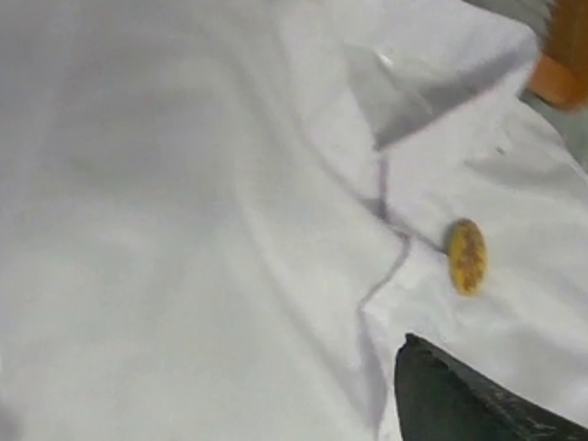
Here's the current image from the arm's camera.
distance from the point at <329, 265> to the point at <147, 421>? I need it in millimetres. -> 112
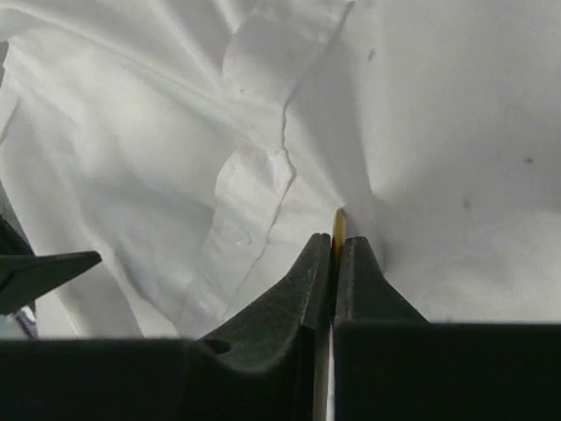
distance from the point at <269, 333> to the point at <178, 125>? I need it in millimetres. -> 203
